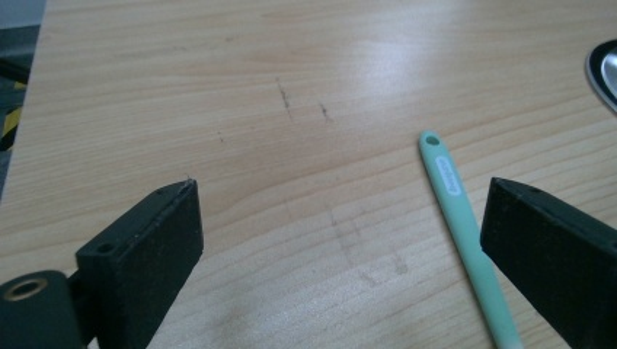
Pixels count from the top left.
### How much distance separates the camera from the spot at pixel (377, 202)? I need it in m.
0.157

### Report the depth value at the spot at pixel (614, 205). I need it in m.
0.162

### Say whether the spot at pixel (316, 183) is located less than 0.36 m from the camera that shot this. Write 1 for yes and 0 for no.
1

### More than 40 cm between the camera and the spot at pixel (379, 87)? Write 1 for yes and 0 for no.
0

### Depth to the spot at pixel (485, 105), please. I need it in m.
0.203

